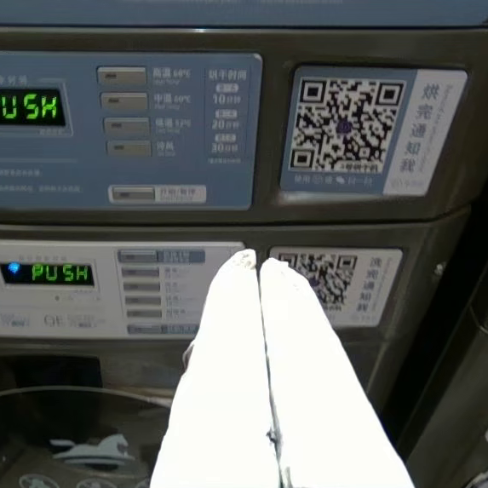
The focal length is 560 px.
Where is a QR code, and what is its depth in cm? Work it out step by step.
Location: (347, 107)
Edge pixels: (294, 122), (393, 127)
Size in pixels = sqrt((393 - 294)^2 + (127 - 122)^2) = 99 px
True size ≈ 6.1 cm
Distance from the camera = focal length * true size / size in pixels = 560 * 6.1 / 99 = 34.5 cm
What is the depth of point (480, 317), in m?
0.507
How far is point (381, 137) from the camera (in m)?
0.345
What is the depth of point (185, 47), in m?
0.297
